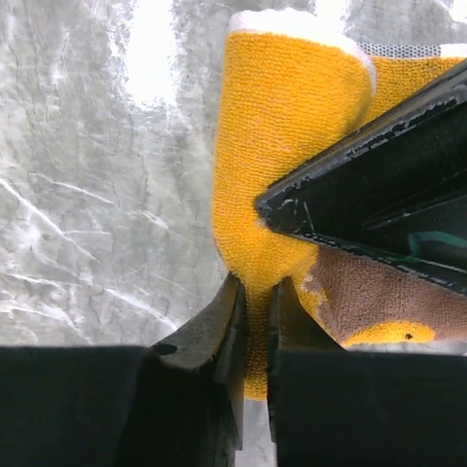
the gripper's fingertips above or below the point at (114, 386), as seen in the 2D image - Above.
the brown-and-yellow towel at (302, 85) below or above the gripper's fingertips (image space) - Above.
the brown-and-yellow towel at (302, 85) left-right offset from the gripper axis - Right by 1.4 cm.
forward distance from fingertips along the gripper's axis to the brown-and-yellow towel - 2.6 cm.
